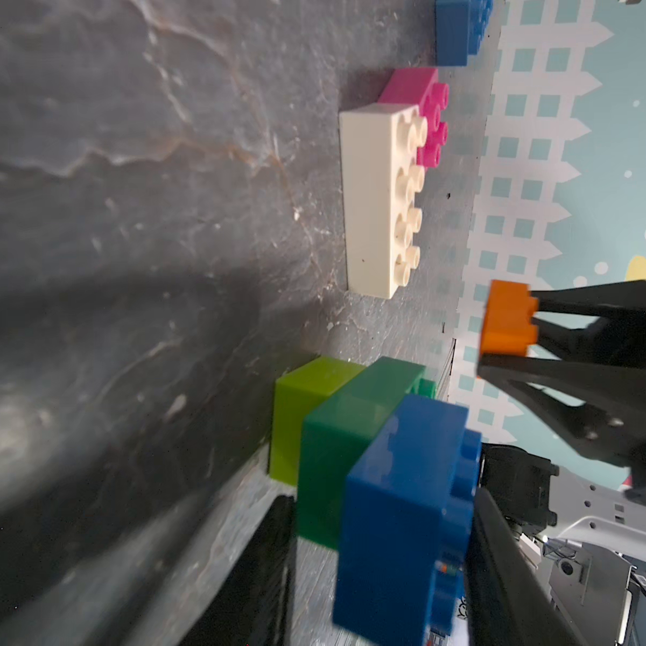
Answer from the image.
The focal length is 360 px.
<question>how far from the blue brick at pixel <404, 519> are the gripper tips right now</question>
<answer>2.1cm</answer>
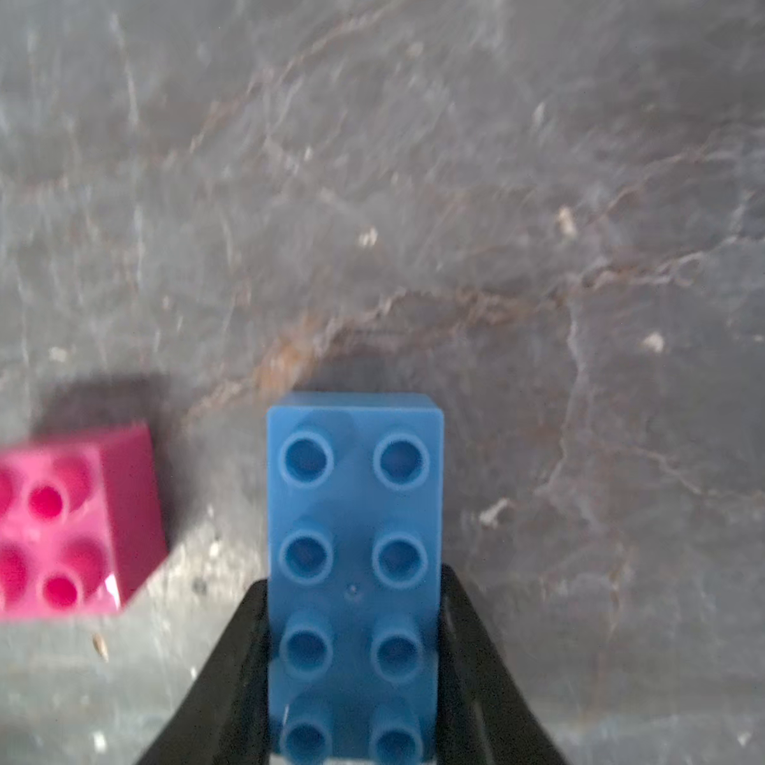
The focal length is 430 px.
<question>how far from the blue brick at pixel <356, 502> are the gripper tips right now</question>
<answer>3.4cm</answer>
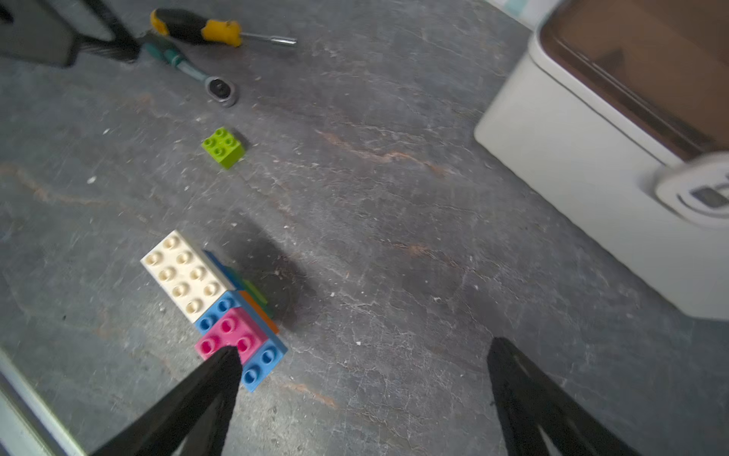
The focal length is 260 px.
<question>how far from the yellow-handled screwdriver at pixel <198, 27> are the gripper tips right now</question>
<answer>42.4cm</answer>
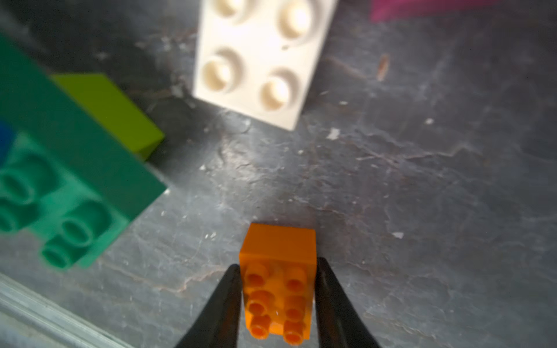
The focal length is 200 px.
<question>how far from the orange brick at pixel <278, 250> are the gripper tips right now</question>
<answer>2.2cm</answer>
